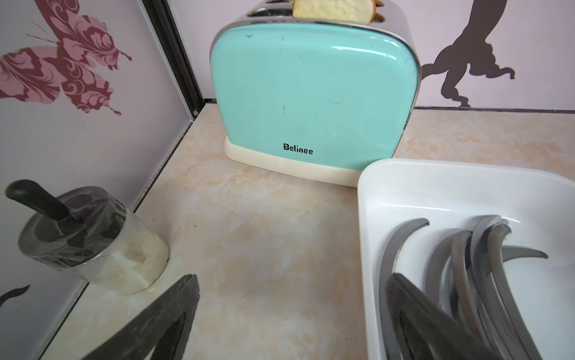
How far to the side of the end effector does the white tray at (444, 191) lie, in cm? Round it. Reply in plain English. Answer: Measured sideways from the fingers, the position of the white tray at (444, 191) is 20 cm to the right.
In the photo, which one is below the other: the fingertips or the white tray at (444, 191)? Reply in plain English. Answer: The fingertips appear below the white tray at (444, 191) in the photo.
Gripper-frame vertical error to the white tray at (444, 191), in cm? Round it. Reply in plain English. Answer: The up/down move of the end effector in its own frame that lines it up with the white tray at (444, 191) is 5 cm down.
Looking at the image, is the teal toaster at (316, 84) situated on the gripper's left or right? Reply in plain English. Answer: To line up with the teal toaster at (316, 84), the gripper must shift right.
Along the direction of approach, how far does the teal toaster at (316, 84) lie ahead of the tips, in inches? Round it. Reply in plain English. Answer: Only counting the approach direction, the teal toaster at (316, 84) is forward of the fingertip plane by 6 in.
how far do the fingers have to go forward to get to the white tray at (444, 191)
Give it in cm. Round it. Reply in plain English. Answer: The axial distance from the jaws to the white tray at (444, 191) is 15 cm.
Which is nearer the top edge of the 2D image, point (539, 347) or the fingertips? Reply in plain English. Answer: The fingertips are closer to the top edge than point (539, 347).
